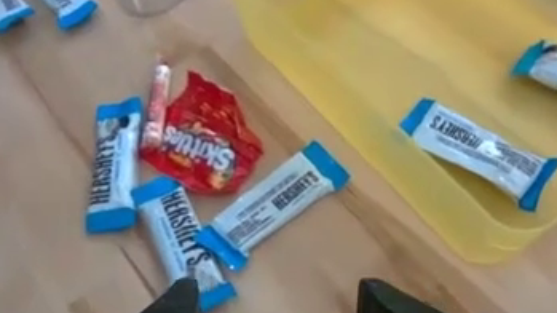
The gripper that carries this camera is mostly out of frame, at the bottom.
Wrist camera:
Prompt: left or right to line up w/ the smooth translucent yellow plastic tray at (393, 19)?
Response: right

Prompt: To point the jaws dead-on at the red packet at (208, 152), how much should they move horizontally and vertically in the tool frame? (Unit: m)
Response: left by 0.032 m / down by 0.020 m

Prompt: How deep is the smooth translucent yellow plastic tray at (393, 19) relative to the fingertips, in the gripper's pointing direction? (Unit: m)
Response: 0.293 m

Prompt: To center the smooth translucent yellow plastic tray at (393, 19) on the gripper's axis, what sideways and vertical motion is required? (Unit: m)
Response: right by 0.095 m / up by 0.058 m

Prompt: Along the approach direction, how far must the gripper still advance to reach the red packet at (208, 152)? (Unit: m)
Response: 0.224 m

